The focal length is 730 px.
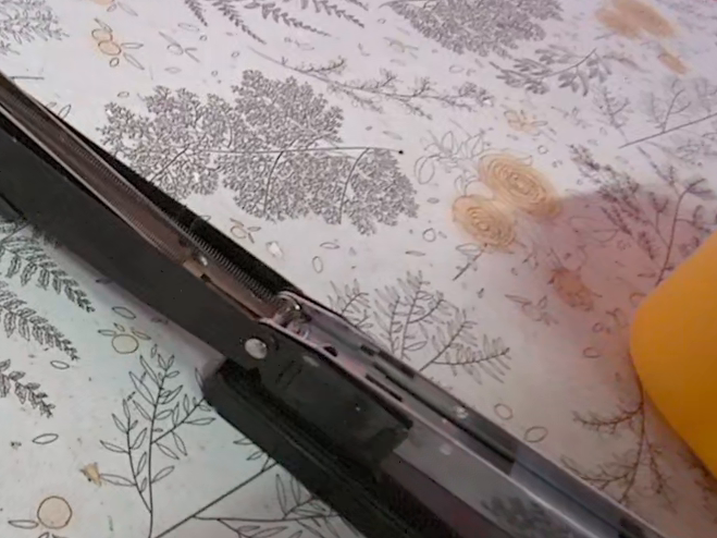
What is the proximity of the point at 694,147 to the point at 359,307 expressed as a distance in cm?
28.3

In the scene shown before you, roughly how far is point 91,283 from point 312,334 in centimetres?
6.6

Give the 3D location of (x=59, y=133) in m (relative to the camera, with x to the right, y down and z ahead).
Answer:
(-0.084, -0.038, 0.201)

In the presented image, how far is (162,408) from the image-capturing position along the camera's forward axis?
0.643ft

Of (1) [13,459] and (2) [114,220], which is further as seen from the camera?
(2) [114,220]

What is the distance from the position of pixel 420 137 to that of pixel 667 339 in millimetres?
121

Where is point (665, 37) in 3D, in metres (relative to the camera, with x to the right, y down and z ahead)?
(0.176, -0.135, 0.597)

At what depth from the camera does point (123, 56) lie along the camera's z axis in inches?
11.63

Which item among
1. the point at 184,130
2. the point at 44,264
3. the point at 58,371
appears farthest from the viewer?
the point at 184,130

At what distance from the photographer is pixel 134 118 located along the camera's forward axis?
27.3 centimetres

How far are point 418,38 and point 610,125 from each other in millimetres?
107

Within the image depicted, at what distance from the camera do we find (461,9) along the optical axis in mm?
483

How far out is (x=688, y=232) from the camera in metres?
0.42

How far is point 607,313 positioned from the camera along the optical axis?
1.117 ft

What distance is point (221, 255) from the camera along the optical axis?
21.2 centimetres

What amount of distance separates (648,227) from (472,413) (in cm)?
22.2

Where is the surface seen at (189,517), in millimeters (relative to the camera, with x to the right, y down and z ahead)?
(-41, 59, 180)

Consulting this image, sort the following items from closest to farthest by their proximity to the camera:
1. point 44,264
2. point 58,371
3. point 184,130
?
point 58,371
point 44,264
point 184,130

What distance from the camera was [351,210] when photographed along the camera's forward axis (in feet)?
0.99

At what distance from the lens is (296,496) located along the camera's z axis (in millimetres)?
202

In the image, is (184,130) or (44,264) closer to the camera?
(44,264)

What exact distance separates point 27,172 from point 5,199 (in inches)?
0.52
